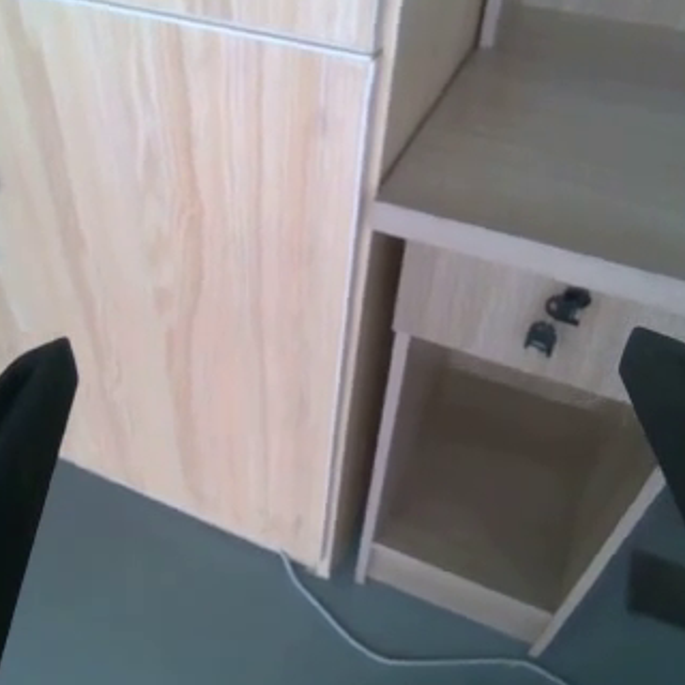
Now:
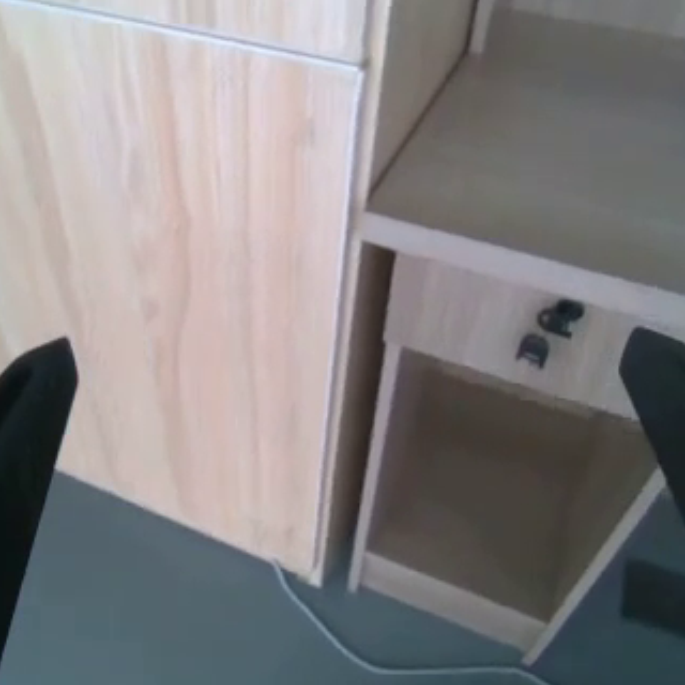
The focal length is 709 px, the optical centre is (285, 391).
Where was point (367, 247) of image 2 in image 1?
[377, 236]
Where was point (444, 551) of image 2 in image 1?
[451, 543]
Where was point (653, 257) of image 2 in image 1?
[661, 246]
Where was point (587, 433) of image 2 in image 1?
[594, 427]
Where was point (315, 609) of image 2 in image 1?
[323, 600]
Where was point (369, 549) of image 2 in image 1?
[376, 540]
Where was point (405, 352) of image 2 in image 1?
[414, 341]
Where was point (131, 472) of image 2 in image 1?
[141, 462]
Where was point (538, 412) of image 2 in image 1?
[545, 406]
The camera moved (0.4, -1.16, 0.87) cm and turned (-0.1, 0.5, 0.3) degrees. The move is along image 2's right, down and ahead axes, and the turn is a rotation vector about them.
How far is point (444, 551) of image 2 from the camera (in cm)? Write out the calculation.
Match in image 1: (451, 543)
Lens distortion: small
Corrected for the turn = (451, 543) rotated by (0.1, -0.5, -0.3) degrees = (445, 541)
Parallax in y = 541 - 551 = -10 px
Pixels from centre = 541 - 391 = 150 px
Depth = (focal length * move down - pixels from centre * move ahead) / parallax = (709 * (-1.16) - 150 * 0.87) / (-10) = (-822.44 - 130.5) / (-10) = -952.94 / (-10) = 95.3 cm
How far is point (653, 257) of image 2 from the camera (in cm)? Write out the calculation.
Match in image 1: (661, 246)
Lens distortion: small
Corrected for the turn = (661, 246) rotated by (0.1, -0.5, -0.3) degrees = (652, 243)
Parallax in y = 243 - 257 = -14 px
Pixels from centre = 243 - 391 = -148 px
Depth = (focal length * move down - pixels from centre * move ahead) / parallax = (709 * (-1.16) - (-148) * 0.87) / (-14) = (-822.44 - (-128.76)) / (-14) = -693.68 / (-14) = 49.5 cm
